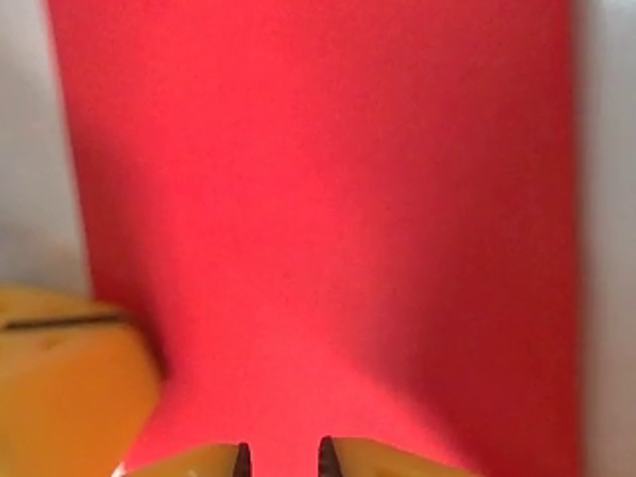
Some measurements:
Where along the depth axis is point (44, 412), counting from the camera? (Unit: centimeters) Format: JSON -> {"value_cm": 12.1}
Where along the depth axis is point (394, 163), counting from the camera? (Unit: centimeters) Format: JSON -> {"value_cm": 9.6}
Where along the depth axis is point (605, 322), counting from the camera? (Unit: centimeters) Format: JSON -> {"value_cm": 8.6}
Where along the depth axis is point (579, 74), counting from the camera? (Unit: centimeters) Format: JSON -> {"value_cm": 7.9}
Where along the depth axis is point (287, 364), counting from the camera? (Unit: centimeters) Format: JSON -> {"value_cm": 12.0}
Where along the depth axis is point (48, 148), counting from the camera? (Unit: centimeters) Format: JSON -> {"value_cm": 14.7}
